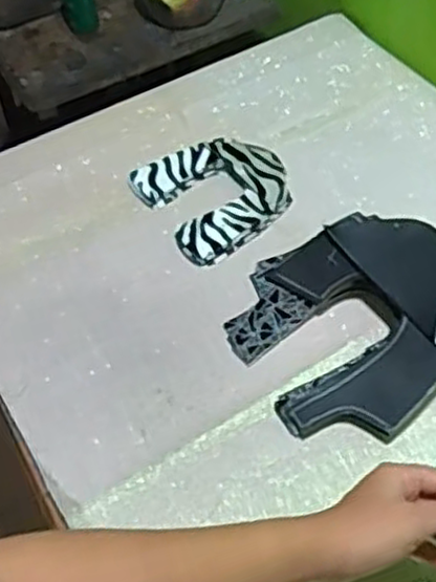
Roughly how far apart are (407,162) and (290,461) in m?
0.376

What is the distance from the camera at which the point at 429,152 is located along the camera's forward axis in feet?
2.765

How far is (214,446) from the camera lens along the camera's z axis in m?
0.646

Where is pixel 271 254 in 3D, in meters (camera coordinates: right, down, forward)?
(0.054, -0.037, 0.761)

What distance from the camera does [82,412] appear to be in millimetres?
676

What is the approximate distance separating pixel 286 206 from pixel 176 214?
0.381 feet

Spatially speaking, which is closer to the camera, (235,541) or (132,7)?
(235,541)

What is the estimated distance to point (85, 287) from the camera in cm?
76.1

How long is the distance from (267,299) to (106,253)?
0.594ft

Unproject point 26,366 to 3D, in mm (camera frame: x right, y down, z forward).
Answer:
(-176, 69, 706)

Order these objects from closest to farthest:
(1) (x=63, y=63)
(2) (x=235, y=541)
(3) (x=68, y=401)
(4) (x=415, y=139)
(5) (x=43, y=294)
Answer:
(2) (x=235, y=541)
(3) (x=68, y=401)
(5) (x=43, y=294)
(4) (x=415, y=139)
(1) (x=63, y=63)

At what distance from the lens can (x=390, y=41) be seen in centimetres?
98.3

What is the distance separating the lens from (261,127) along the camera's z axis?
2.906ft

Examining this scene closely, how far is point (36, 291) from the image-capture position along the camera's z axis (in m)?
0.763

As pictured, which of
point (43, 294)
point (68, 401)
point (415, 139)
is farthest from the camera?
point (415, 139)

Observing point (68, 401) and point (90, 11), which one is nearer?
point (68, 401)

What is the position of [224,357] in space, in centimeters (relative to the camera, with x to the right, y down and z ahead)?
(0.6, 5.9, 69.7)

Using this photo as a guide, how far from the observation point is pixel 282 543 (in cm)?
46.9

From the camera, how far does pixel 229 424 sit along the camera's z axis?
0.656 metres

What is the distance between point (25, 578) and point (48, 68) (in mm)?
779

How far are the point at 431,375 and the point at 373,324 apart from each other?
0.325ft

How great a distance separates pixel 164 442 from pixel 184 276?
0.177m

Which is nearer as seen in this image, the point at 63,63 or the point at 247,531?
the point at 247,531
